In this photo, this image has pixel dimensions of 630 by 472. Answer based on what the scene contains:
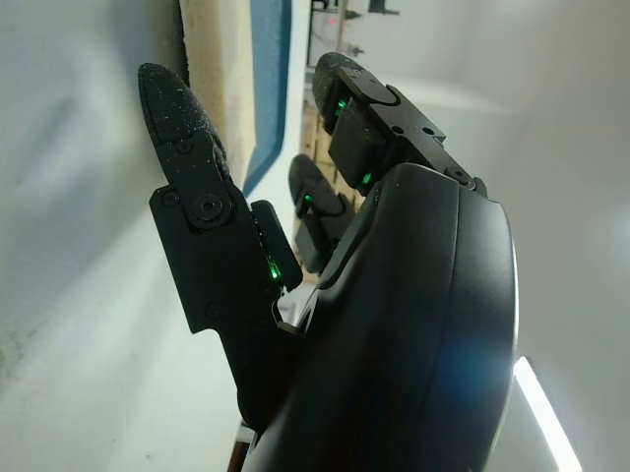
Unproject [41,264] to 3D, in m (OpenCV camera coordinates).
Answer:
(-0.084, 0.011, 0.094)

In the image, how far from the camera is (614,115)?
2194mm

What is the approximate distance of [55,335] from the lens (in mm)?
104

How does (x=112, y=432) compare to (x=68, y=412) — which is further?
(x=112, y=432)

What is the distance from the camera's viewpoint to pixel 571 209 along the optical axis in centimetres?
251.5

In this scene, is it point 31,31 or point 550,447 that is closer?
point 31,31

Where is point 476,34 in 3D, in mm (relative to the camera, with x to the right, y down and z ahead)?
(1822, -2074, 3088)

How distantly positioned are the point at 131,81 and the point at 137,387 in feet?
0.516

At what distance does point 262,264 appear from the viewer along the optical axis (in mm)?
73

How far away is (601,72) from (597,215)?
115.7 centimetres

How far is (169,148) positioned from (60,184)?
49mm

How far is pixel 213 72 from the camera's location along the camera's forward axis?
13.6 cm

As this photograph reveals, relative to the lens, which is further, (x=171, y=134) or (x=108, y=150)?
(x=108, y=150)

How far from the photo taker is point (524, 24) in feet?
9.386

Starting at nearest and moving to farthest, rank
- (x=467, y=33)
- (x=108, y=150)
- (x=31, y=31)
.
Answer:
(x=31, y=31) → (x=108, y=150) → (x=467, y=33)

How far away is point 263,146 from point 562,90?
137.32 inches

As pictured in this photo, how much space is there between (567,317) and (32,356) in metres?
3.412

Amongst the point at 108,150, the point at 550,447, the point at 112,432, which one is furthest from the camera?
the point at 550,447

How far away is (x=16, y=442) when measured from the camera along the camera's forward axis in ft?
0.300

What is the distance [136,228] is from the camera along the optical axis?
14.0 centimetres

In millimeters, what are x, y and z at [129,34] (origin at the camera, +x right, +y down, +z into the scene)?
(-66, -74, 111)

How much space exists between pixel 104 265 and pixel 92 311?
19 mm

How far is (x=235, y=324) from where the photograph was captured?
2.75 inches
